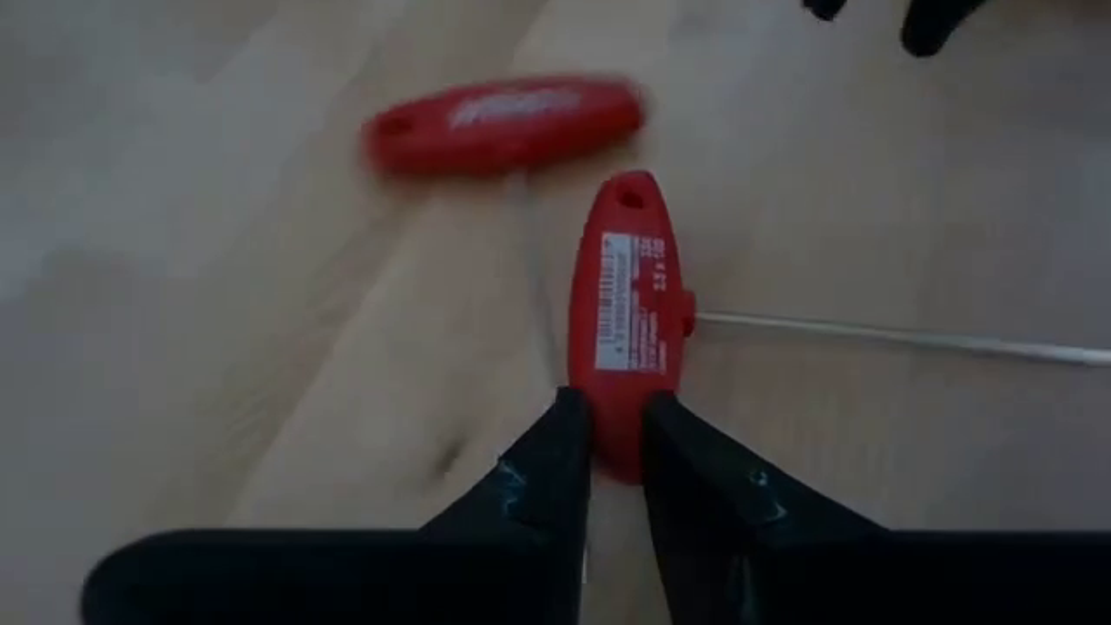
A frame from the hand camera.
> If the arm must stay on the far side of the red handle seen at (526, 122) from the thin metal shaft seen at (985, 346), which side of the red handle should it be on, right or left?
left
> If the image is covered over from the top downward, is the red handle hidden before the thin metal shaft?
yes
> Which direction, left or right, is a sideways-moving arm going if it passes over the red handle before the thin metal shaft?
right
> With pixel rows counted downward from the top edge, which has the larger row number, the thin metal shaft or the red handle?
the thin metal shaft
